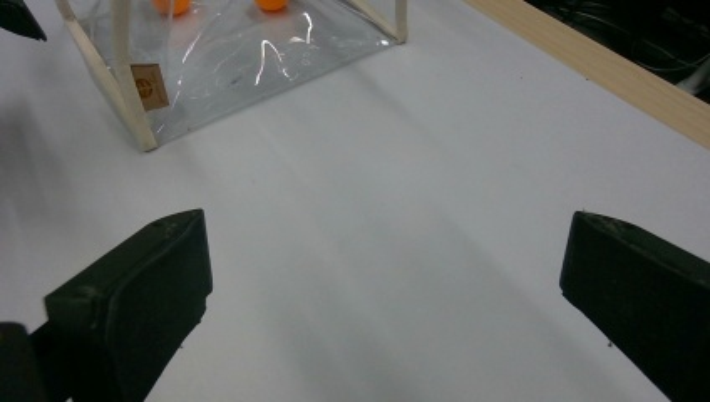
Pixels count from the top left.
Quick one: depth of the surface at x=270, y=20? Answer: 36 centimetres
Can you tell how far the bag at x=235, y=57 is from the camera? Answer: 33 centimetres
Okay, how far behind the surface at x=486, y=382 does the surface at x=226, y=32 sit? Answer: 16 centimetres
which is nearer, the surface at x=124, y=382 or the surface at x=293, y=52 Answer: the surface at x=124, y=382
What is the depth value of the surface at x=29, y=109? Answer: 28 centimetres
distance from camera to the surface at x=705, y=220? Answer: 24 centimetres
